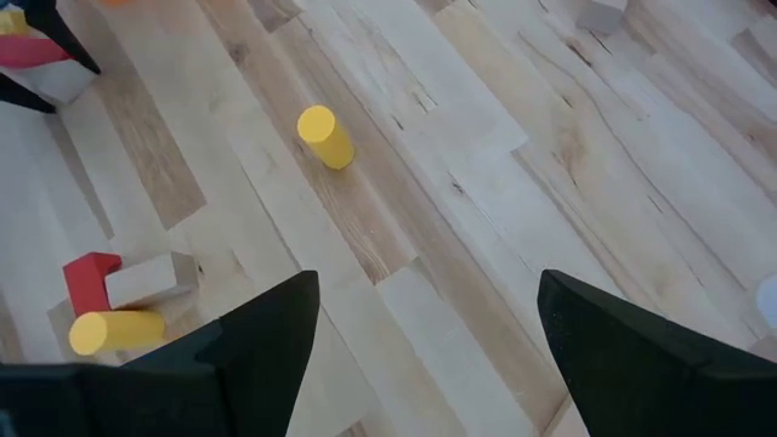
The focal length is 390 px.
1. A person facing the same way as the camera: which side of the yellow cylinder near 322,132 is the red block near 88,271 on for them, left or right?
left
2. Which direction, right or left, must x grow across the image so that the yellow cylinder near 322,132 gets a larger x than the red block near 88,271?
right
